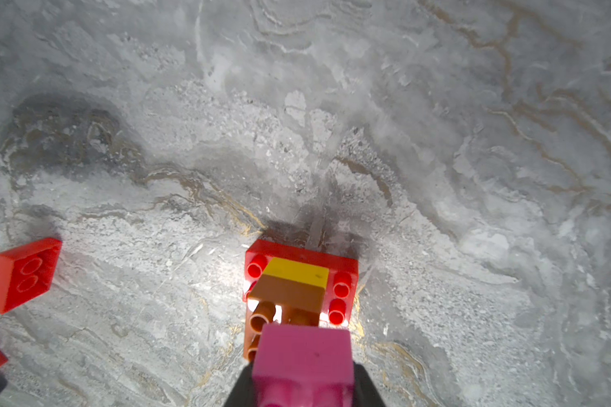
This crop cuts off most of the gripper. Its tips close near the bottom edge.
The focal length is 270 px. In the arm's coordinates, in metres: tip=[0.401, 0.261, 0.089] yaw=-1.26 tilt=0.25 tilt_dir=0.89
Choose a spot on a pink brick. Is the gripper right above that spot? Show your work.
Pink brick: pixel (303, 355)
Where the gripper would land: (307, 382)
Gap right in the image ~ -0.001 m
Gap up in the image ~ 0.011 m
Image right, in the arm's axes = (cos(yaw), sin(yaw)) = (cos(-1.26), sin(-1.26)) = (0.306, -0.952)
Image up, in the arm's axes = (-sin(yaw), cos(yaw)) = (0.952, 0.306)
Move = gap right * image right + gap up * image up = -0.001 * (0.306, -0.952) + 0.011 * (0.952, 0.306) = (0.010, 0.004) m
Goal = tip + move = (0.401, 0.261) + (0.010, 0.004) = (0.411, 0.265) m
Length of the move = sqrt(0.010**2 + 0.004**2) = 0.011 m
Lined up (within 0.02 m)? 0.011 < 0.02, so yes
